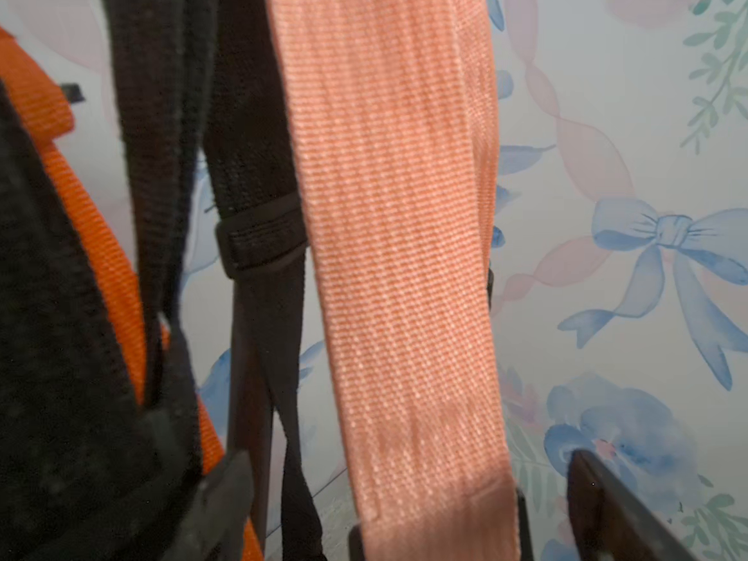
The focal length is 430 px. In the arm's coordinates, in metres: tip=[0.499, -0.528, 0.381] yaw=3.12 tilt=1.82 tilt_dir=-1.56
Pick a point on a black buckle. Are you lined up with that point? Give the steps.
Black buckle: pixel (254, 215)
Going straight down, the gripper lands at: (411, 465)
Gap right in the image ≈ -0.049 m
Gap up in the image ≈ 0.037 m
Image right, in the arm's axes = (cos(yaw), sin(yaw)) = (cos(3.12), sin(3.12)) = (-1.000, 0.022)
Image up, in the arm's axes = (-sin(yaw), cos(yaw)) = (-0.022, -1.000)
Move = gap right × image right + gap up × image up = -0.049 × (-1.000, 0.022) + 0.037 × (-0.022, -1.000) = (0.048, -0.038) m
Goal = tip + move = (0.499, -0.528) + (0.048, -0.038) = (0.547, -0.566) m
Distance to move = √(0.048² + (-0.038)²) = 0.061 m
Lined up (within 0.02 m)? 0.061 ≥ 0.02, so no
